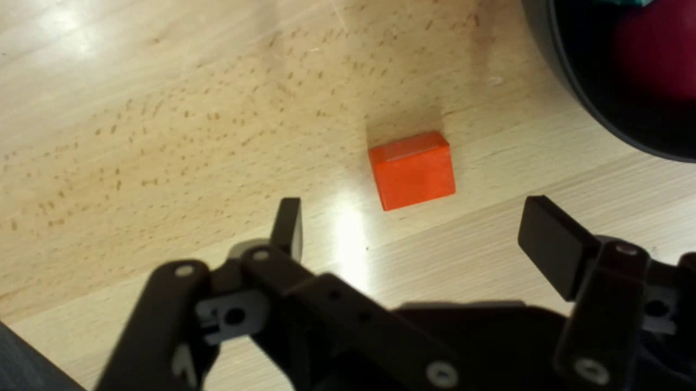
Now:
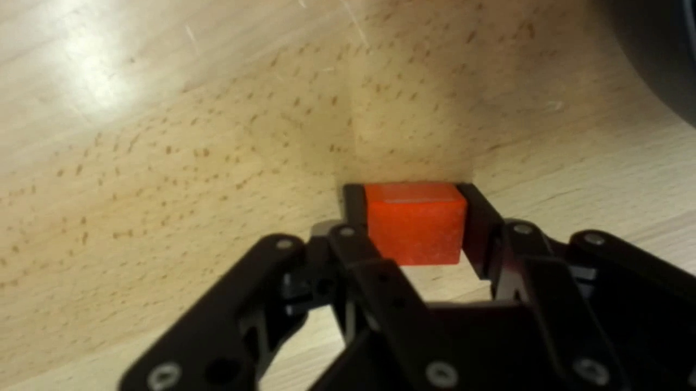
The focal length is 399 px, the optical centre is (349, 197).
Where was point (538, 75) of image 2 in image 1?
[482, 56]
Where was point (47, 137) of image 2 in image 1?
[87, 103]
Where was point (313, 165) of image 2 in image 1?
[303, 127]
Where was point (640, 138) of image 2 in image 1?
[563, 107]
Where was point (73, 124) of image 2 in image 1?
[108, 92]
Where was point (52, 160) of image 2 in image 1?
[91, 122]
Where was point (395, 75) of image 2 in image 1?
[368, 54]
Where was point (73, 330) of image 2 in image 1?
[109, 260]
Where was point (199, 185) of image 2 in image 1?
[211, 142]
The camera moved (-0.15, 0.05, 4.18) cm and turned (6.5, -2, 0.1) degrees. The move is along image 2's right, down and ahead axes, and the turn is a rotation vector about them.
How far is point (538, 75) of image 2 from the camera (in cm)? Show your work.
In image 1: (482, 56)
Lens distortion: small
Corrected for the turn = (482, 56) rotated by (-6.5, 2, -0.1) degrees = (493, 104)
Shift in x = 493 − 538 = -45 px
Pixels from centre = 493 − 349 = 144 px
Depth = (focal length × move right − pixels from centre × move ahead) / shift = (399 × (-0.15) − 144 × 4.18) / (-45) = (-59.85 − 601.92) / (-45) = -661.77 / (-45) = 14.7 cm
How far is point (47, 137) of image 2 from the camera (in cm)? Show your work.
In image 1: (87, 103)
Lens distortion: small
Corrected for the turn = (87, 103) rotated by (-6.5, 2, -0.1) degrees = (111, 152)
Shift in x = 111 − 47 = 64 px
Pixels from centre = 111 − 349 = -238 px
Depth = (focal length × move right − pixels from centre × move ahead) / shift = (399 × (-0.15) − (-238) × 4.18) / 64 = (-59.85 − (-994.84)) / 64 = 934.99 / 64 = 14.6 cm
